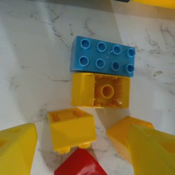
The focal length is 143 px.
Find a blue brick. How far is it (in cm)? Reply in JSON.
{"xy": [103, 55], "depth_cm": 13.5}
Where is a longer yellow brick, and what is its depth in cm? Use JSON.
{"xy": [100, 90], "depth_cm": 13.4}
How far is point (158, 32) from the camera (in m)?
0.18
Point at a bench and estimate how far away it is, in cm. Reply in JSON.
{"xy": [12, 73], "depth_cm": 13.3}
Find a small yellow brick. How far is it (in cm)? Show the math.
Pixel: (71, 129)
Edges: (51, 133), (95, 126)
Span in pixels = √((95 - 51)² + (133 - 126)²) = 45 px
Actual span ≈ 3.1 cm
Depth = focal length × actual span / span in pixels = 143 × 3.1 / 45 = 9.9 cm
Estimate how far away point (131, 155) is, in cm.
8.9
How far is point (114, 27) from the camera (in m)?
0.16
